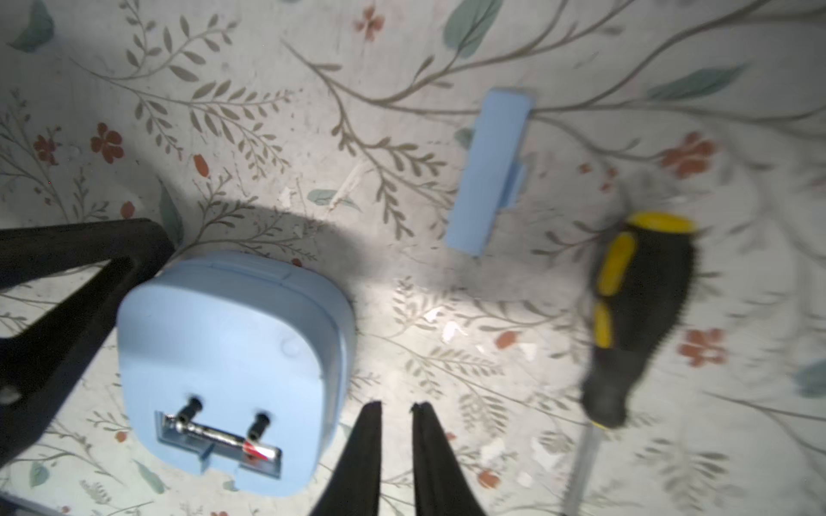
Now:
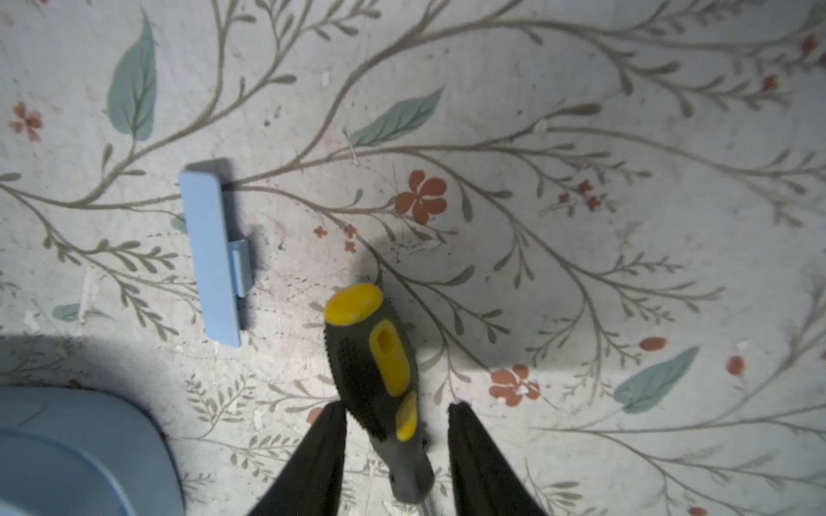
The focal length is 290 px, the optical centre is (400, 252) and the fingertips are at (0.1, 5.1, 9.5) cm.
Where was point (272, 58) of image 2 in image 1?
[609, 10]
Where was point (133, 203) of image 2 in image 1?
[428, 111]
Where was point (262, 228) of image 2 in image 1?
[534, 155]
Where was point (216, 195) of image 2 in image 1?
[522, 117]
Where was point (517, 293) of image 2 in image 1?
[741, 260]
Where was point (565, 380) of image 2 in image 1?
[752, 352]
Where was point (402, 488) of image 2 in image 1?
[604, 409]
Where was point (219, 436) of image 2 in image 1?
[406, 340]
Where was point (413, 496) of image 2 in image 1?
[613, 420]
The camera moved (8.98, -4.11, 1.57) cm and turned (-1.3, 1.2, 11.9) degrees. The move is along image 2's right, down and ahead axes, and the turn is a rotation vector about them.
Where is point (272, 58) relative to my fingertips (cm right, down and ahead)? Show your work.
Match in image 1: (609, 10)
Lens distortion: small
With the camera's turn undone = (609, 10) rotated by (1.3, -1.2, -11.9) degrees = (549, -36)
Disparity in x = 549 - 272 = 277 px
Pixels from centre = 549 - 400 = 149 px
Depth = (focal length · move right - pixels from centre · move ahead) / disparity = (290 · 8.98 - 149 · 1.57) / 277 = (2604.2 - 233.93) / 277 = 2370.27 / 277 = 8.6 cm
Right of the camera ≈ -3.8 cm
Down from the camera ≈ -5.4 cm
Offset = (right, down, depth) - fingertips = (-3.8, -5.4, 8.6) - (0.1, 5.1, 9.5) = (-3.9, -10.5, -0.9) cm
Between the fingers? no
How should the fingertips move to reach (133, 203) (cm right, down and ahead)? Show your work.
Match in image 1: (428, 111)
Lens distortion: small
With the camera's turn undone = (428, 111) rotated by (1.3, -1.2, -11.9) degrees = (392, 101)
Disparity in x = 392 - 133 = 259 px
Pixels from centre = 392 - 400 = -8 px
Depth = (focal length · move right - pixels from centre · move ahead) / disparity = (290 · 8.98 - (-8) · 1.57) / 259 = (2604.2 - (-12.56)) / 259 = 2616.76 / 259 = 10.1 cm
Right of the camera = (x - centre x) · depth / focal length = (133 - 400) · 10.1 / 290 = -9.3 cm
Down from the camera = (y - centre y) · depth / focal length = (203 - 252) · 10.1 / 290 = -1.7 cm
Offset = (right, down, depth) - fingertips = (-9.3, -1.7, 10.1) - (0.1, 5.1, 9.5) = (-9.4, -6.8, 0.6) cm
Between the fingers? no
